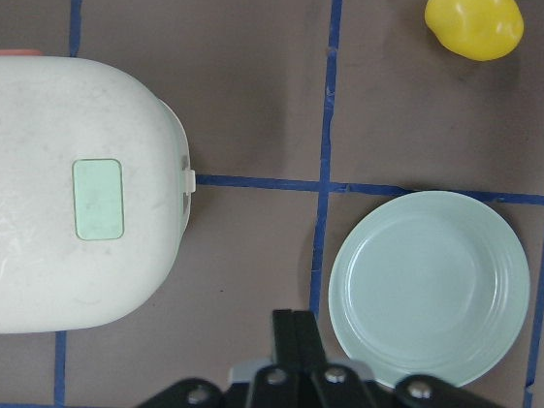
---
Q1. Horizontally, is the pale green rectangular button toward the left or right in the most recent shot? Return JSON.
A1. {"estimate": "left"}

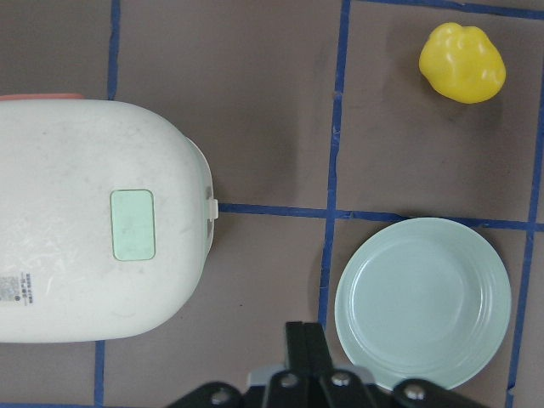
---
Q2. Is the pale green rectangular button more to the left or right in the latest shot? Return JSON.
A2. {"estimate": "left"}

